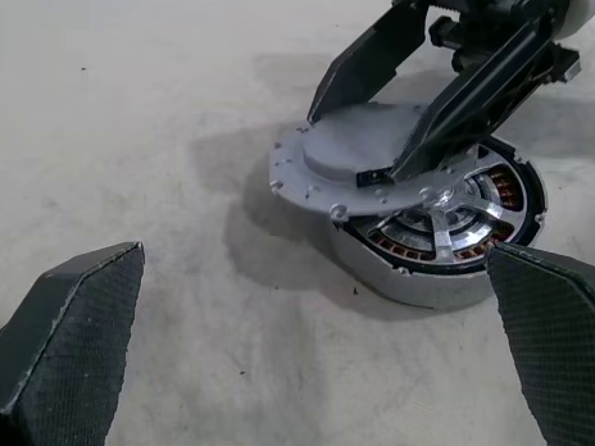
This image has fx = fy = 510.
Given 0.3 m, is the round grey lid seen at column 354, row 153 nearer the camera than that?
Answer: yes
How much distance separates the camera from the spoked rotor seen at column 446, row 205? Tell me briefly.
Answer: About 0.203 m.
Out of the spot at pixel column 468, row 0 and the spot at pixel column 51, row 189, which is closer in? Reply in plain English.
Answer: The spot at pixel column 468, row 0, by the look of it.
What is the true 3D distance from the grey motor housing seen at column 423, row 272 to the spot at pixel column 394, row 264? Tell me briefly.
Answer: About 0.011 m, straight-line.
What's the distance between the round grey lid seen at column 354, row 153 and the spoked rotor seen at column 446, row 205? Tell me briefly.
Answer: About 0.042 m apart.
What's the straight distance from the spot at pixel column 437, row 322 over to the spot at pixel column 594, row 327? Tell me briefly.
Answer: Just about 0.137 m.
